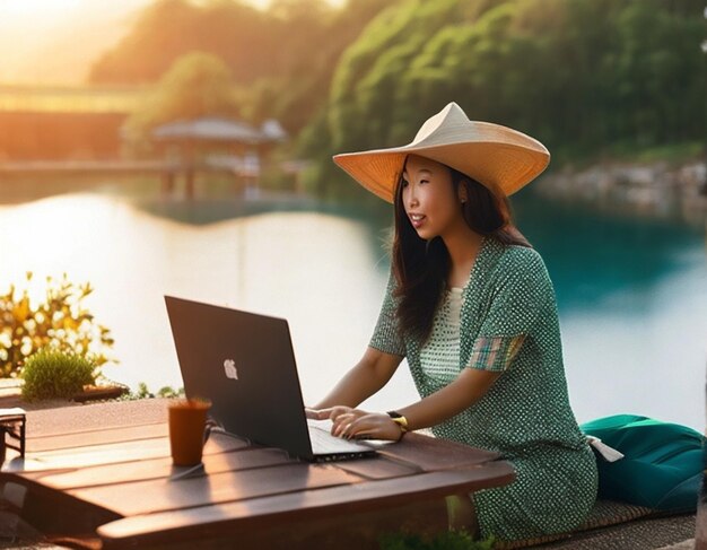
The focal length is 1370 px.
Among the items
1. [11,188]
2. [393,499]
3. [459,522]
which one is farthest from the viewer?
[11,188]

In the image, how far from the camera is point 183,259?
1789cm

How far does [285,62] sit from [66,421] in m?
15.2

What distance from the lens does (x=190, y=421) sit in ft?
6.55

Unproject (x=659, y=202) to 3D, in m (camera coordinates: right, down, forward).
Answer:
(3.77, -0.89, 16.89)

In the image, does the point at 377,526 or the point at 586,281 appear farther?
the point at 586,281

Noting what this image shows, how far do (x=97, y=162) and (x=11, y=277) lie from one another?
6.06 ft

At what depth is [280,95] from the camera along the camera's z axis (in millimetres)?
17625

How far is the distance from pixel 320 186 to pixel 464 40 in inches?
107

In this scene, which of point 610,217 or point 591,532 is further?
point 610,217

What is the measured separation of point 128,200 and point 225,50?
2496 millimetres

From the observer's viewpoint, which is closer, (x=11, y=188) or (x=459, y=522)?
(x=459, y=522)

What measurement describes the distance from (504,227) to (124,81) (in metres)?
14.8

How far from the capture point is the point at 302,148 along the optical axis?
18109 mm

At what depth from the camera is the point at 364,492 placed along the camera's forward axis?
6.24 ft

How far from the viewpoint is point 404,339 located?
277 centimetres

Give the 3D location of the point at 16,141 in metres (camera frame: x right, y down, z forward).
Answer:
(-3.84, -1.52, 15.57)

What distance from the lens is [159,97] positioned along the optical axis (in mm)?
17234

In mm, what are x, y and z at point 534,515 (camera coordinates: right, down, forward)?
(355, 471, 2676)

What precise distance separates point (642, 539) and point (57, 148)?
13415mm

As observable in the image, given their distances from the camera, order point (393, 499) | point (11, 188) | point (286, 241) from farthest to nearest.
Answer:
point (286, 241) > point (11, 188) > point (393, 499)

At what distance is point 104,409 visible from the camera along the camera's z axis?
266 centimetres

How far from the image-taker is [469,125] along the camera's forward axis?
268 cm
